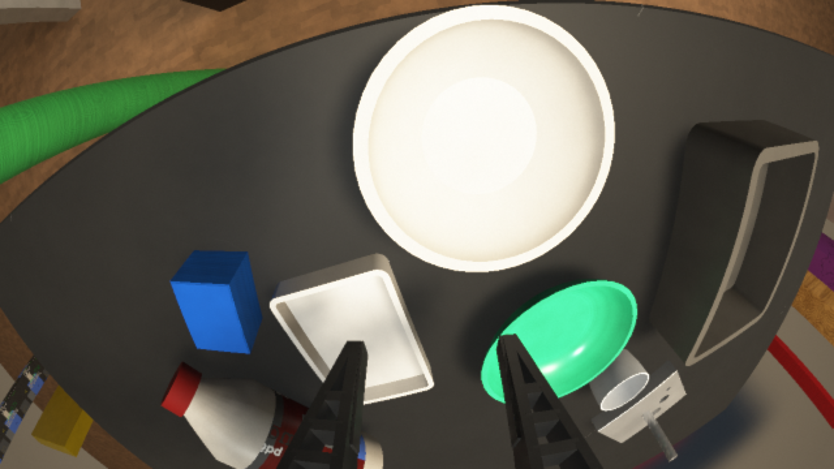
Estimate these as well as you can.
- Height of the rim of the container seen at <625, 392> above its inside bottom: 24 millimetres
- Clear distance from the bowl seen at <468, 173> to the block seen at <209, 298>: 64 millimetres
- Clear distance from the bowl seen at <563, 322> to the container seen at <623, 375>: 25 millimetres
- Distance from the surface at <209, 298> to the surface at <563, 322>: 184 millimetres
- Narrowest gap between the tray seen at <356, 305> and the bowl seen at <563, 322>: 28 millimetres
